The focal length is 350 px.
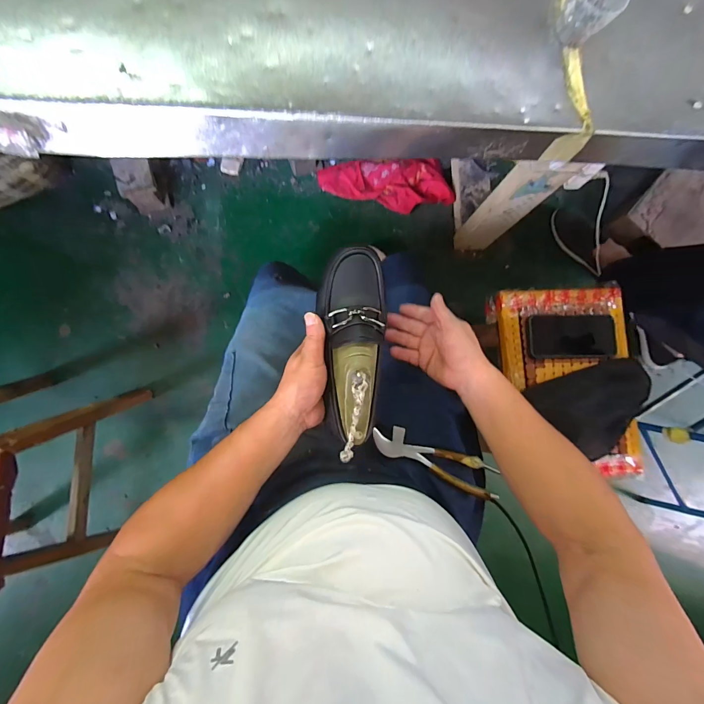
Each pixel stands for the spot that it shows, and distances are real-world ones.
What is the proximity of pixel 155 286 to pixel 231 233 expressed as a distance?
0.28 metres

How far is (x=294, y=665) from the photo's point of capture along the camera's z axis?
0.22 meters

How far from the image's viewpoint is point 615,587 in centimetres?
30.5

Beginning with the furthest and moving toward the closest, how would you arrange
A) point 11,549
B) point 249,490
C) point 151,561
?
point 11,549
point 249,490
point 151,561

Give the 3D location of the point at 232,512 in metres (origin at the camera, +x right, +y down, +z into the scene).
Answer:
(-0.126, 0.169, 0.372)

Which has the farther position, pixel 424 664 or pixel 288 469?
pixel 288 469

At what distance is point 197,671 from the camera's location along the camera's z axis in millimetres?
217

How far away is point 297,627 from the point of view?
24.9cm

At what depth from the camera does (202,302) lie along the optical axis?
3.445 ft

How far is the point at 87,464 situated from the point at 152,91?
2.478 feet

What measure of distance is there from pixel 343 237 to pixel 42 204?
0.90m

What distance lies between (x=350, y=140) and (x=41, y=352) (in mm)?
1083

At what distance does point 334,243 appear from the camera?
112.4 cm

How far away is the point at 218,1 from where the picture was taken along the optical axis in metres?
0.40

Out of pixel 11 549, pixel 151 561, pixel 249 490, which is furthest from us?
pixel 11 549

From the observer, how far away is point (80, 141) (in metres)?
0.41

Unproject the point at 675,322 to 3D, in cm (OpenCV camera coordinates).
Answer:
(77.1, -6.9, 84.5)

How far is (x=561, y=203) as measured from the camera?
121.8 centimetres

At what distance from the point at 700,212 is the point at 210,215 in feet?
5.33

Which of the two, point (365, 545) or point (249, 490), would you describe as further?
point (249, 490)

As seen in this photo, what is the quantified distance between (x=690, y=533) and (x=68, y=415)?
1816mm

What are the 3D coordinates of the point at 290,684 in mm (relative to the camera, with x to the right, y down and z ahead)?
(-37, 200, 213)

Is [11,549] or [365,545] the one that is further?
[11,549]
